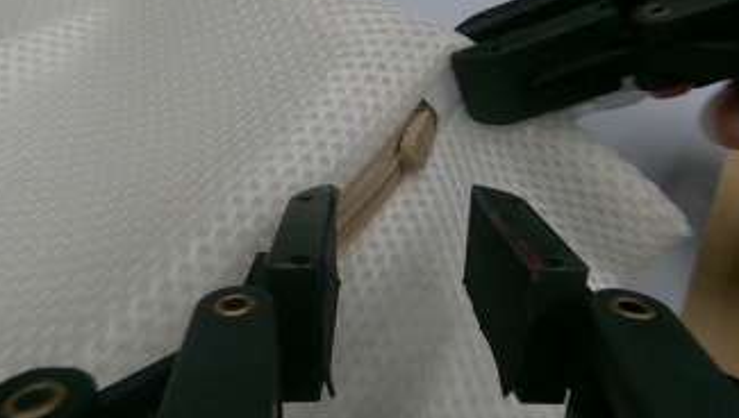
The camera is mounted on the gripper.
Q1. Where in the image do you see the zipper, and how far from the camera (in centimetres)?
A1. [389, 169], 13.7 centimetres

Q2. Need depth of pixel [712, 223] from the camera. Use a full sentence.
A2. In camera coordinates, pixel [712, 223] has a depth of 19.9 centimetres.

